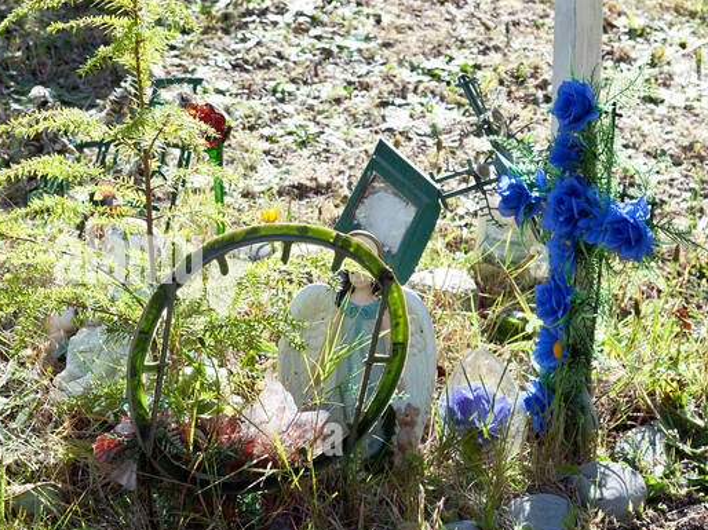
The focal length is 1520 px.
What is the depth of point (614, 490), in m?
3.467
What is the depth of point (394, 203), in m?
3.494
